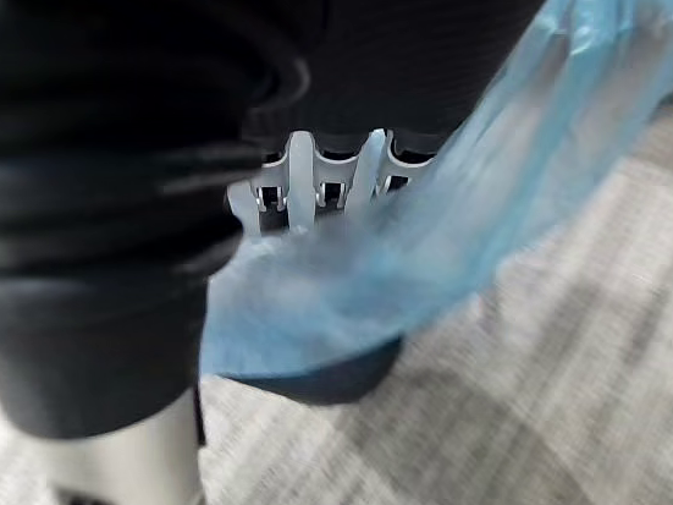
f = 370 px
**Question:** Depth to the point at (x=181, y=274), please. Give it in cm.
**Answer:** approx. 5.9 cm

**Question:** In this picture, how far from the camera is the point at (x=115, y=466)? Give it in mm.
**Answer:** approx. 60 mm

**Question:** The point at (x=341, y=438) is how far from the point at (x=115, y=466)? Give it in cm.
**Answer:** approx. 33.4 cm

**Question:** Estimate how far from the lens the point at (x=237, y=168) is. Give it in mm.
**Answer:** approx. 67 mm

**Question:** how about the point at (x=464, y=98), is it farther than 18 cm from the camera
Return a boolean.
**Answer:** false

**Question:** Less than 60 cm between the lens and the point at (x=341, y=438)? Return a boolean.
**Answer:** true

